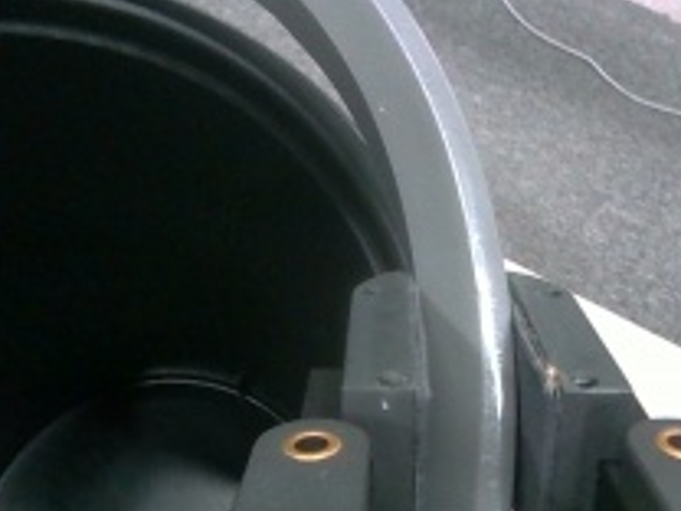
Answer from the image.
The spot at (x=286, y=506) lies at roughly 60 millimetres from the camera.
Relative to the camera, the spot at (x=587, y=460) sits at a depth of 73 millimetres.
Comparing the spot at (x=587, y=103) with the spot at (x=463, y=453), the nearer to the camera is the spot at (x=463, y=453).
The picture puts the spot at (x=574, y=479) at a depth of 74 millimetres.
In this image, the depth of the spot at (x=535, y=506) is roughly 77 millimetres.
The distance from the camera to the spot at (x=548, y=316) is 88 millimetres.
